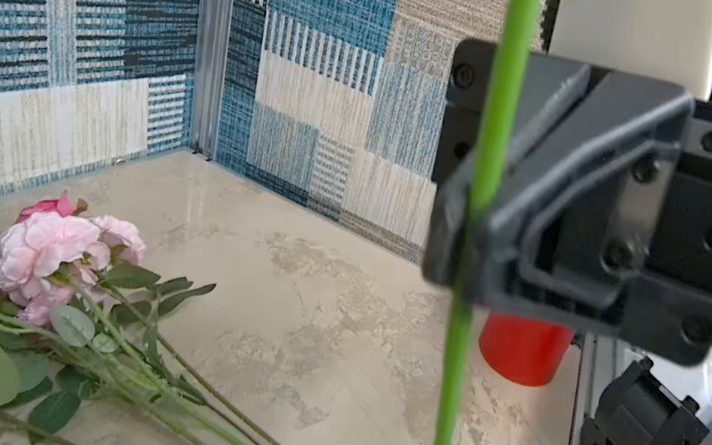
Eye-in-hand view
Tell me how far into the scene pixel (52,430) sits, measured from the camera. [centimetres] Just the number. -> 46.2
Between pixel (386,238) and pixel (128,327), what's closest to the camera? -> pixel (128,327)
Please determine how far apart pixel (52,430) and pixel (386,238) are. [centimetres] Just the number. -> 51.6
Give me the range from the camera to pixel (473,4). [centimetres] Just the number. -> 67.1
